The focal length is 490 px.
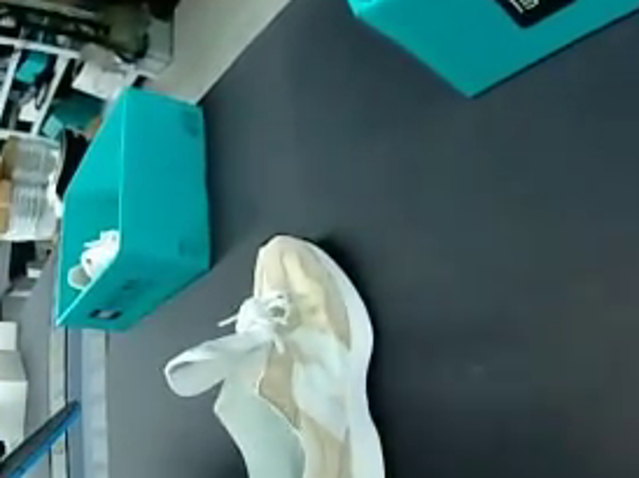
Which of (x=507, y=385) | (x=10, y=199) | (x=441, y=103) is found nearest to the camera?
(x=507, y=385)

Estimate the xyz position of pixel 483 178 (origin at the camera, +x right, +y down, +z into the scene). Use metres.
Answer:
(0.134, -0.054, 0.385)

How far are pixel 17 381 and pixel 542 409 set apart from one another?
2.11 metres

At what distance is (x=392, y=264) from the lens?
438 millimetres

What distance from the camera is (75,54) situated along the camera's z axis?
9.871ft

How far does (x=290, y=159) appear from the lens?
0.59 m

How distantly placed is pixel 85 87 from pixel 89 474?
309.5cm

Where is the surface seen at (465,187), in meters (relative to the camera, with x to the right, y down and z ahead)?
(0.121, -0.046, 0.396)

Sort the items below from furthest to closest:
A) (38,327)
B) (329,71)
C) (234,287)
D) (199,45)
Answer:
(199,45) → (38,327) → (234,287) → (329,71)

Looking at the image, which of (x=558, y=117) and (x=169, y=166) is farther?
(x=169, y=166)

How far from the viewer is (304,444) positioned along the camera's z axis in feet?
1.15

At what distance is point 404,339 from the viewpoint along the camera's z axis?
41.0 centimetres

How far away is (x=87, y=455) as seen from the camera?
106.2 cm

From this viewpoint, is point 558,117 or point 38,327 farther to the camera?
point 38,327

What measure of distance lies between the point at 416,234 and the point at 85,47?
3.36m

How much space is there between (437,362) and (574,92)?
244 millimetres

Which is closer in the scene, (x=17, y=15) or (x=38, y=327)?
(x=38, y=327)

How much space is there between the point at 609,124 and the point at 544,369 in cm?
18.3

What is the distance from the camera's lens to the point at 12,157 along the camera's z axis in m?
2.65

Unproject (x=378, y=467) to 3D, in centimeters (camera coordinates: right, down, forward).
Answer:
(5.6, 18.9, 38.2)

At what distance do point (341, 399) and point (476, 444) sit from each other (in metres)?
0.12

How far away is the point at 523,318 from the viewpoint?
334 millimetres

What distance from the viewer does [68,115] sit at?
3.56m
